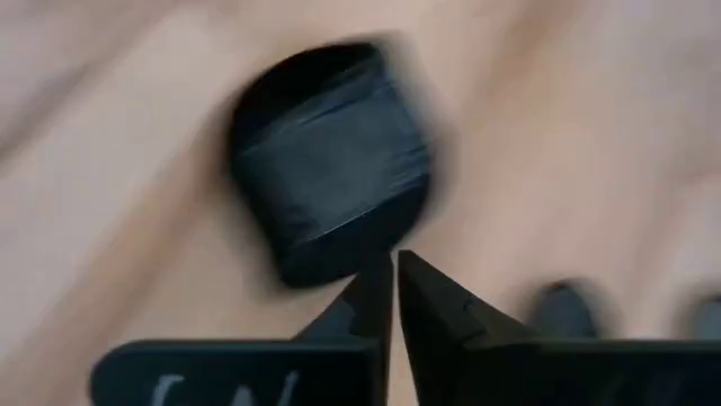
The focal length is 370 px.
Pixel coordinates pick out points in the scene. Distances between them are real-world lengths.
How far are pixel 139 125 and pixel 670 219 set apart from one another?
0.937 feet

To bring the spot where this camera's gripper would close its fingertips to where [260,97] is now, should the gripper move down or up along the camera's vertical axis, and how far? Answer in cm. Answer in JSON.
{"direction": "up", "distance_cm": 6.2}

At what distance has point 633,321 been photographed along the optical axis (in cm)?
19.9

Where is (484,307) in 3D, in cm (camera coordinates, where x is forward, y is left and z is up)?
(6.9, -2.3, -1.9)

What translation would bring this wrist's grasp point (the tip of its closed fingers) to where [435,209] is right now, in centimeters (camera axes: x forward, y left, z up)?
(6.9, -2.5, 1.8)

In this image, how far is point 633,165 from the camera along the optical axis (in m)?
0.21

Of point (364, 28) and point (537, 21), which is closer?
point (364, 28)

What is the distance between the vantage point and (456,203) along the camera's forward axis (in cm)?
18.1

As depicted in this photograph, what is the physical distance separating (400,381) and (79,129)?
172 mm

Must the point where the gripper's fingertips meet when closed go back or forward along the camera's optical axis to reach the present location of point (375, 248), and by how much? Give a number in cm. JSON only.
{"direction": "forward", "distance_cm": 4.0}

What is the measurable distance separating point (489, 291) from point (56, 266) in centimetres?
18.5

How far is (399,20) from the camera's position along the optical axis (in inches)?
7.32

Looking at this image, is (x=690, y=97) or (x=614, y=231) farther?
(x=690, y=97)

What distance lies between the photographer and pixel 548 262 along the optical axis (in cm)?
19.0

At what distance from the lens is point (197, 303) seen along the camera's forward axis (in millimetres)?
148

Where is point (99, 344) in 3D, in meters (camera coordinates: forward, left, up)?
(0.138, 0.101, -0.052)

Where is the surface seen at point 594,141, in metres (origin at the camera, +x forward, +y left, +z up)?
(0.207, -0.132, 0.037)

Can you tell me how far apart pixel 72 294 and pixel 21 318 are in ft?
0.06

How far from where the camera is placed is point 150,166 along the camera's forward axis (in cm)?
15.0

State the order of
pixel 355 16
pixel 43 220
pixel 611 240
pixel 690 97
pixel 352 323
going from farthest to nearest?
1. pixel 690 97
2. pixel 611 240
3. pixel 355 16
4. pixel 43 220
5. pixel 352 323

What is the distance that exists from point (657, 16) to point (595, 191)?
13.0 cm

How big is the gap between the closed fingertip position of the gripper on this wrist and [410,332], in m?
0.03

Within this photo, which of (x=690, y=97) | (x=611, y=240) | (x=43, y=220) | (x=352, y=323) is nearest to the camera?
(x=352, y=323)

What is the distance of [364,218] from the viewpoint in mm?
139

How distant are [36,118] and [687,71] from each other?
35.2cm

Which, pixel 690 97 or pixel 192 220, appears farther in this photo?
pixel 690 97

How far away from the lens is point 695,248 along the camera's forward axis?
21.6 cm
